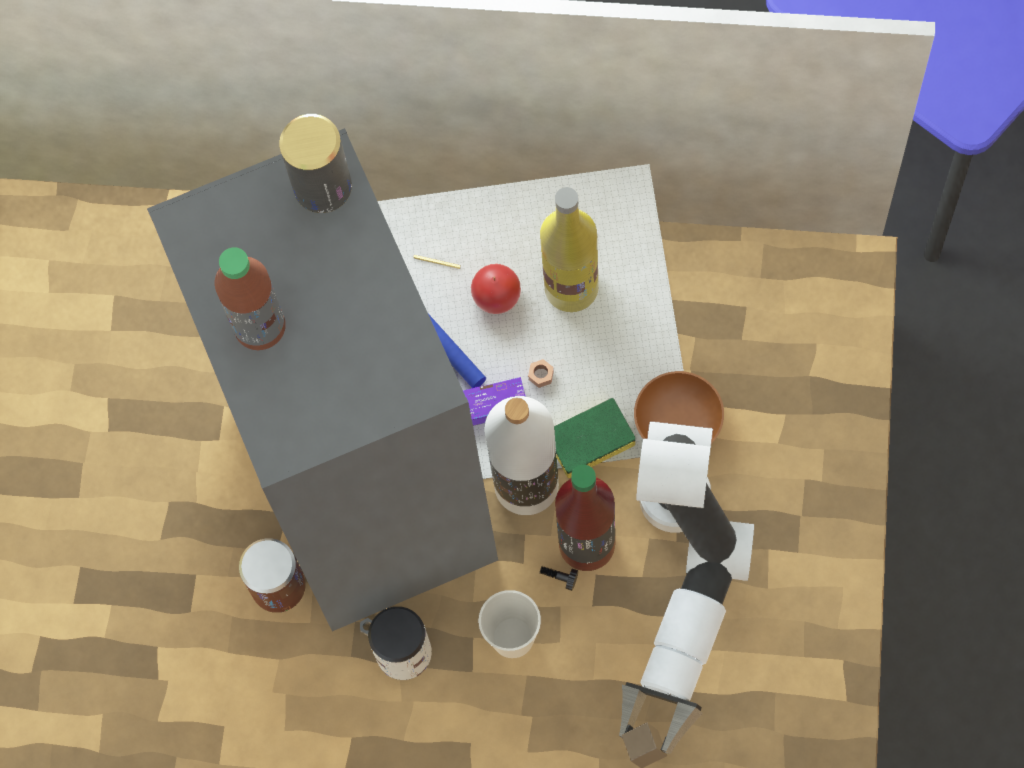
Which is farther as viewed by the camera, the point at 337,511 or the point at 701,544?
the point at 701,544

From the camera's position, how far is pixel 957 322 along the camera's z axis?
13.073 feet

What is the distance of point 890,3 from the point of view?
3.683 m

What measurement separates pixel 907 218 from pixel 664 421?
1.061 m

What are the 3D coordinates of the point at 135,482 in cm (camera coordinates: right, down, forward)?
(-51.6, 13.5, 318.3)

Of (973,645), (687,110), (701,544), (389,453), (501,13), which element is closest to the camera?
(389,453)

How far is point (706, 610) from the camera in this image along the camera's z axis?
2.919 metres

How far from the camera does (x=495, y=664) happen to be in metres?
3.074

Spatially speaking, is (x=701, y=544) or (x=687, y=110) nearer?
(x=701, y=544)

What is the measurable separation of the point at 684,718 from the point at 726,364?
550 mm

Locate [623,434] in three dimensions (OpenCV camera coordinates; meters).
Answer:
(0.151, 0.068, 3.143)

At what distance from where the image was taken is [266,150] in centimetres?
355.4

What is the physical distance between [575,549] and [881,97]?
768 mm

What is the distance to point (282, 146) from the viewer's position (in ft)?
8.200

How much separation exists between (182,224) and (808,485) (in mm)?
989

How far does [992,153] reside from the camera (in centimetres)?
409.0

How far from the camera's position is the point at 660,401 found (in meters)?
3.181
